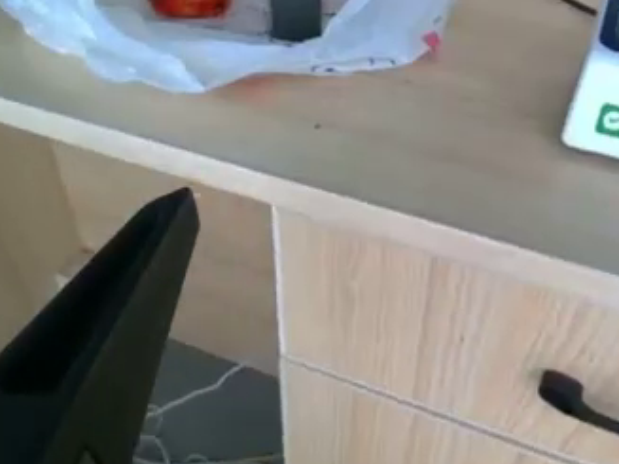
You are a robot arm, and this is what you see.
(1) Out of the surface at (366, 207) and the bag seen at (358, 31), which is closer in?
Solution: surface at (366, 207)
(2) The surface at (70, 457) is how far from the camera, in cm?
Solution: 8
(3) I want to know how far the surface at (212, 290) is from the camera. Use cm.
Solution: 117
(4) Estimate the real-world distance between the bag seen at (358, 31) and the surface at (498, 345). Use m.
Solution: 0.19
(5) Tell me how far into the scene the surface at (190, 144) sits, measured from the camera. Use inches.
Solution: 14
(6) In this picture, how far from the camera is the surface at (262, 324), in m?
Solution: 1.17
